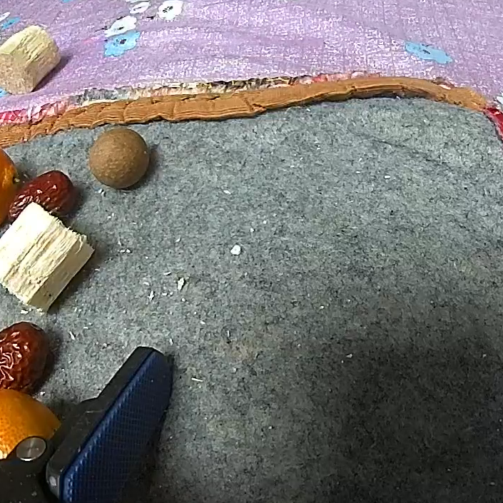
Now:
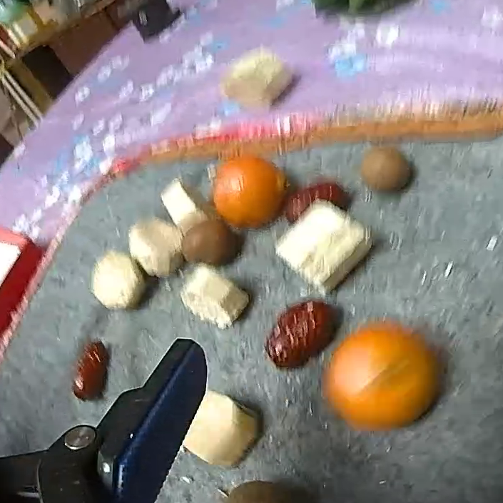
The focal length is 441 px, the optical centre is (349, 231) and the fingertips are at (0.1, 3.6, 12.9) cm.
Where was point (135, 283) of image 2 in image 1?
out of view
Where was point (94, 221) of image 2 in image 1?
out of view
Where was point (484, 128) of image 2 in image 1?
[245, 105]
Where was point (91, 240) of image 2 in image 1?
out of view
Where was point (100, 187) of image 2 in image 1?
out of view
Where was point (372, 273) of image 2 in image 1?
[95, 289]
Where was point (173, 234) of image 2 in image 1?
out of view
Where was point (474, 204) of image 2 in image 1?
[220, 200]
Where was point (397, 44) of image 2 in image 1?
[179, 19]
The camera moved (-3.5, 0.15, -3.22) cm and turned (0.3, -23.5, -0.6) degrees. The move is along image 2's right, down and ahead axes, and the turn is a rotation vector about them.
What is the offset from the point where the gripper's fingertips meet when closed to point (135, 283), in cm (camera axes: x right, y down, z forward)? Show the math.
In image 1: out of view, so can't triangulate
Depth by eye ≈ 20.1 cm
Right of the camera ≈ -10.7 cm
Down from the camera ≈ 2.6 cm
From the fingertips = (right, down, depth) - fingertips = (-10.7, 2.6, 20.1) - (0.1, 3.6, 12.9) = (-10.8, -1.0, 7.2) cm
Between the fingers? no
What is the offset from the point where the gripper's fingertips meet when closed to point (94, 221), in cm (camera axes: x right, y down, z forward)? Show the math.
In image 1: out of view, so can't triangulate
Depth by eye ≈ 26.7 cm
Right of the camera ≈ -17.5 cm
Down from the camera ≈ -0.7 cm
From the fingertips = (right, down, depth) - fingertips = (-17.5, -0.7, 26.7) - (0.1, 3.6, 12.9) = (-17.6, -4.3, 13.8) cm
Between the fingers? no
